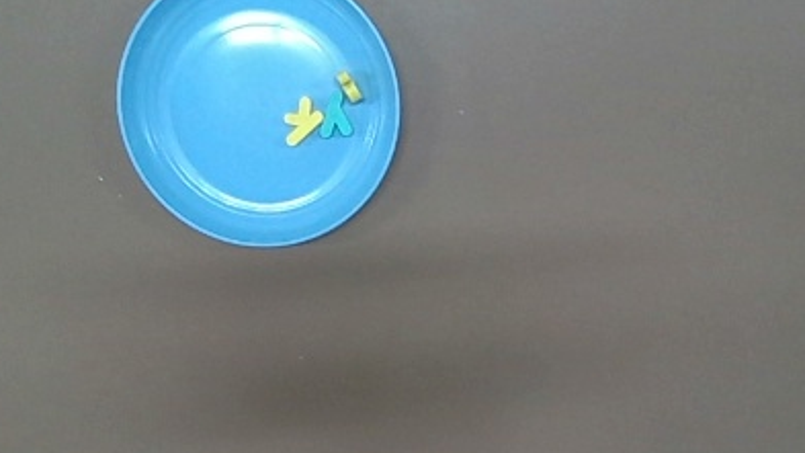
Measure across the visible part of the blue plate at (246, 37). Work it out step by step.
Actual size: about 19.8 cm
Edges: (117, 103), (398, 103)
Apparent size = 398 - 117 = 281 px
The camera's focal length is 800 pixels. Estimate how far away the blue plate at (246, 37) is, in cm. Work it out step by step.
Distance from the camera = focal length * actual size / apparent size = 800 * 19.8 / 281 = 56.4 cm
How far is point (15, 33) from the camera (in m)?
0.56
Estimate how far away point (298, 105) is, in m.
0.58
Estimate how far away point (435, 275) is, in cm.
62.1
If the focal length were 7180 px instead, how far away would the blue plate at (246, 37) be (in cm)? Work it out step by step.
Distance from the camera = focal length * actual size / apparent size = 7180 * 19.8 / 281 = 505.9 cm
